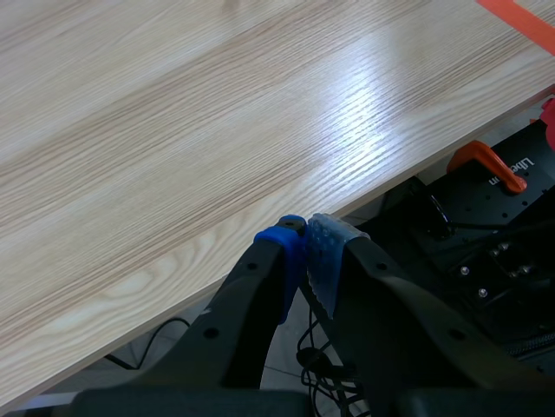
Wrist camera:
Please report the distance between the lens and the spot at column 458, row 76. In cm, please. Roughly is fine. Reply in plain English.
The range from the camera to the spot at column 458, row 76 is 25 centimetres.
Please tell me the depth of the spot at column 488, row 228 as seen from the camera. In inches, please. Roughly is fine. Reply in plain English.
The distance from the camera to the spot at column 488, row 228 is 16 inches.
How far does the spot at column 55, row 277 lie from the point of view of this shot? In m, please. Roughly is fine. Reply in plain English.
From the lens, the spot at column 55, row 277 is about 0.25 metres away.
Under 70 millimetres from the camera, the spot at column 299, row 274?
no
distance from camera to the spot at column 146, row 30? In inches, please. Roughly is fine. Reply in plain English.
The spot at column 146, row 30 appears at a camera distance of 13 inches.
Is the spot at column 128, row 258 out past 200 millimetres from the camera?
yes
